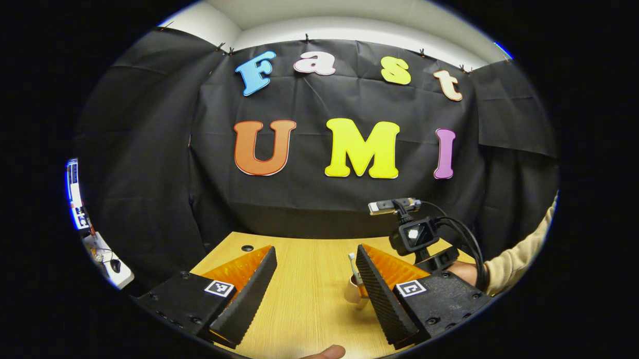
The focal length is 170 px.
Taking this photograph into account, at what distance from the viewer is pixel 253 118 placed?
0.724 metres

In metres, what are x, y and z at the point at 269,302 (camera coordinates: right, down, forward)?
(-0.141, 0.396, 0.326)

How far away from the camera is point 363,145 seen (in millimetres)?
751

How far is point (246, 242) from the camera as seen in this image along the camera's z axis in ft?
2.220

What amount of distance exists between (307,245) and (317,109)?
73.7cm

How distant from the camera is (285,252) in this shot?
636 millimetres

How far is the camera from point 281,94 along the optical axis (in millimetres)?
730

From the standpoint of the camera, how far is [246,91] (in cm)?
70.4

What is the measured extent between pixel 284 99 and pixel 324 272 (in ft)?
2.916

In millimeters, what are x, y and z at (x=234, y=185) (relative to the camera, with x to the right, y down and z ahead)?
(-406, 30, 718)

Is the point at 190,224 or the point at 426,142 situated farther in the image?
the point at 426,142

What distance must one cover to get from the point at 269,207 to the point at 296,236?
21.1 centimetres

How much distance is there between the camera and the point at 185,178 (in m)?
0.631

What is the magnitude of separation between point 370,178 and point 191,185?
902mm

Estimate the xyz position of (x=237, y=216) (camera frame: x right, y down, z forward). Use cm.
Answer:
(-41.2, 21.2, 74.3)

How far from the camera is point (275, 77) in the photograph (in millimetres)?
721

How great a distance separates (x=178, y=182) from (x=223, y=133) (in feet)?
1.204

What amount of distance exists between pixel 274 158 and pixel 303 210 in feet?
0.998

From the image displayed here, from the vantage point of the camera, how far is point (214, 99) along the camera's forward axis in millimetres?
663
